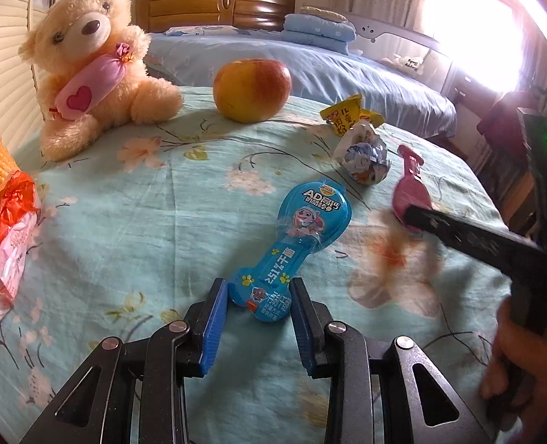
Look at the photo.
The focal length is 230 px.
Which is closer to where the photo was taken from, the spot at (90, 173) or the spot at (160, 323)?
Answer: The spot at (160, 323).
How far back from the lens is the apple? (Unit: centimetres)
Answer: 21.6 cm.
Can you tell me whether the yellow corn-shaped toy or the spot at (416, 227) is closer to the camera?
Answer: This photo doesn't show any yellow corn-shaped toy.
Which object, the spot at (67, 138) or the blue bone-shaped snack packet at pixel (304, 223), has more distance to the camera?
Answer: The spot at (67, 138).
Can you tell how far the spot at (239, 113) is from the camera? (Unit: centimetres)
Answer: 24.1 cm.
